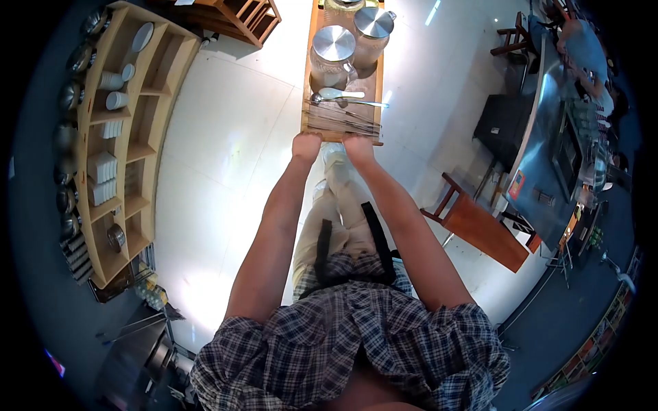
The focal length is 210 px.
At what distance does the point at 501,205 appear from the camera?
143.4cm

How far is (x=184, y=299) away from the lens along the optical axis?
1818mm

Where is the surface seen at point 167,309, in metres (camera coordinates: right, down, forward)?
(-2.024, 1.400, 1.775)

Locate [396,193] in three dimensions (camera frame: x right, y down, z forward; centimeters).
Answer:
(13.5, -0.9, 40.0)

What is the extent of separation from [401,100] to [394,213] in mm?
1143

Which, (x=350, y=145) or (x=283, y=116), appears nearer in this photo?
(x=350, y=145)

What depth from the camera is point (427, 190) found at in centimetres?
139.9

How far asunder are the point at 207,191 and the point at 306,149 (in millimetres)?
1181

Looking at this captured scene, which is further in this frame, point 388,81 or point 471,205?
point 388,81

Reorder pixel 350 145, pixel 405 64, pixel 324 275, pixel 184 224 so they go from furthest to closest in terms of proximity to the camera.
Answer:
pixel 184 224 → pixel 405 64 → pixel 350 145 → pixel 324 275

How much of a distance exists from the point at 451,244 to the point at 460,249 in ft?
0.57

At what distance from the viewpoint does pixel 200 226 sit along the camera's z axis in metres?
1.49

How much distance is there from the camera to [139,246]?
1.44 meters

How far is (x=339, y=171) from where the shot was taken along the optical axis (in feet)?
3.43

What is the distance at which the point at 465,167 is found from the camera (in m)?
1.37

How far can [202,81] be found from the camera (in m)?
1.09

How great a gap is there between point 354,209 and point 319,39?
542mm

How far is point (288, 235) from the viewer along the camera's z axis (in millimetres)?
358

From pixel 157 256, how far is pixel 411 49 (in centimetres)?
287.1

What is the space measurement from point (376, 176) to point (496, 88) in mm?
1604

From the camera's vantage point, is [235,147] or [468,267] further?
[468,267]

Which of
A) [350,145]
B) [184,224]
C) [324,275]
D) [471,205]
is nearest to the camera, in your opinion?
[324,275]

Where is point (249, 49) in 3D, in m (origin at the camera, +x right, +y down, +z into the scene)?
(-0.523, -0.993, 1.070)
